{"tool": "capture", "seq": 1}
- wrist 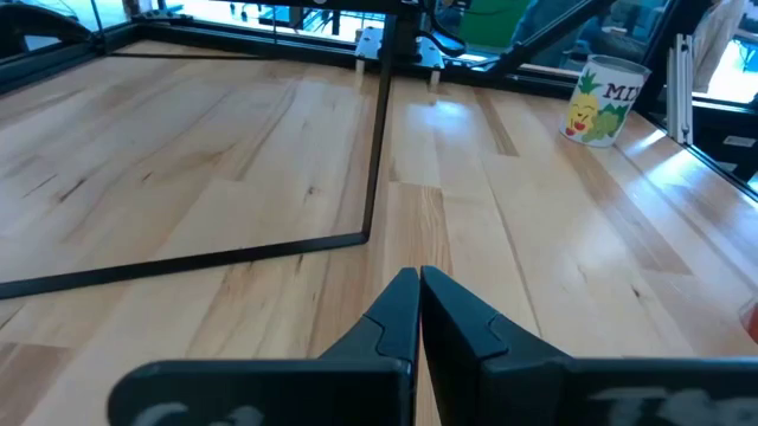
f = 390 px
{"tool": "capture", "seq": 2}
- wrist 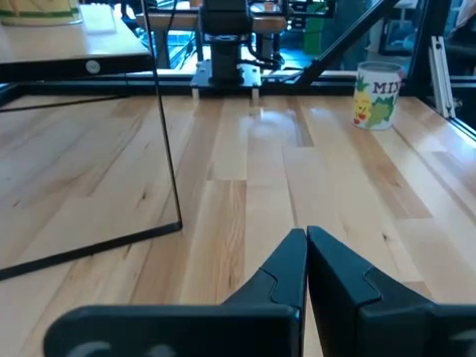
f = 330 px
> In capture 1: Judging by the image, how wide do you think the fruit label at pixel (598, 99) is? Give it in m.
About 0.061 m, judging by the image.
